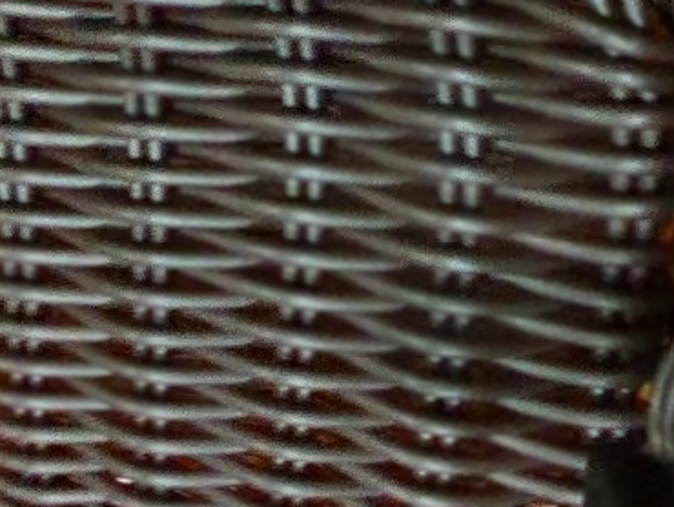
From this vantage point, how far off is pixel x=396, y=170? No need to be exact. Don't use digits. six inches
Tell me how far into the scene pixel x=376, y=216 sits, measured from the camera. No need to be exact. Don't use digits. six inches
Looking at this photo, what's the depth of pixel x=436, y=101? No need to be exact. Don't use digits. six inches
